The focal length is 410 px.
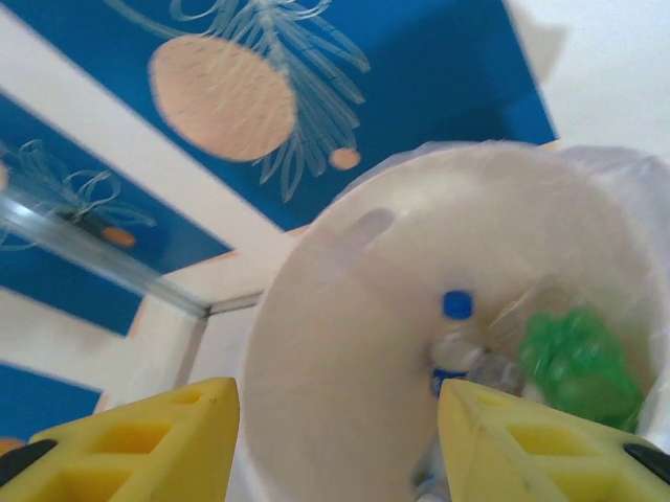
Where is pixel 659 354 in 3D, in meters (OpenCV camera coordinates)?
(0.126, 0.040, 0.157)

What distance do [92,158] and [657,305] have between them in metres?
0.663

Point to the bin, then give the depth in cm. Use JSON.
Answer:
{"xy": [345, 345], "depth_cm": 38.3}

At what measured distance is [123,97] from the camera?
48.9cm

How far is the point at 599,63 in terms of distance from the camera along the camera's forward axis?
368 mm

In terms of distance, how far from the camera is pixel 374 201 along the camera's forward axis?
338mm

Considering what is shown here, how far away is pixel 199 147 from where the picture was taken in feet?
1.778

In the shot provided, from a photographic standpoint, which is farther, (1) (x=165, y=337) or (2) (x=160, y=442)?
(1) (x=165, y=337)

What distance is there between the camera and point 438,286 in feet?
1.370

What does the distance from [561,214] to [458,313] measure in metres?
0.174

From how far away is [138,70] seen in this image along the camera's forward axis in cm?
45.2

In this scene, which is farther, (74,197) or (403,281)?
(74,197)

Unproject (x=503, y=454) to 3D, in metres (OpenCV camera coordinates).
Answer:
(0.026, 0.031, 0.061)

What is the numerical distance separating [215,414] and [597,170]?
0.214 m

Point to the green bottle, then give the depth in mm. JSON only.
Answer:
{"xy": [580, 367], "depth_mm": 245}

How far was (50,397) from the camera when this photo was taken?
71.7 centimetres

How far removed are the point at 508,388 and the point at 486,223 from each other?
15.3cm

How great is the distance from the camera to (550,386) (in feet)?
0.831

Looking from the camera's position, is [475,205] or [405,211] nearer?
[475,205]
